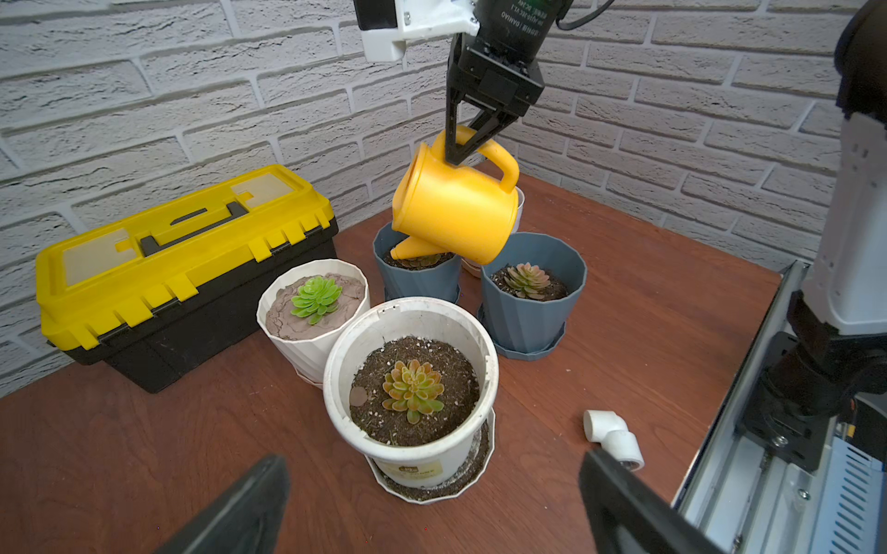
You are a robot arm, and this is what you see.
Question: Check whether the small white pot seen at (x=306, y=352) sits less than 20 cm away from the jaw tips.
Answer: No.

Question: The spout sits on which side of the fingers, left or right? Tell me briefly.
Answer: left

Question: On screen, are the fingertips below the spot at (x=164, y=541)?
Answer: No.

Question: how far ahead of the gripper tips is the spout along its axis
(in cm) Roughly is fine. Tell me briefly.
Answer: 31 cm from the fingertips.

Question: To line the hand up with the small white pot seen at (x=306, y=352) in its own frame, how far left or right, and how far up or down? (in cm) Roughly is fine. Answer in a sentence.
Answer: Move the gripper 15 cm left and 14 cm down.

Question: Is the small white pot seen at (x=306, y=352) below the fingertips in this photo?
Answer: No.

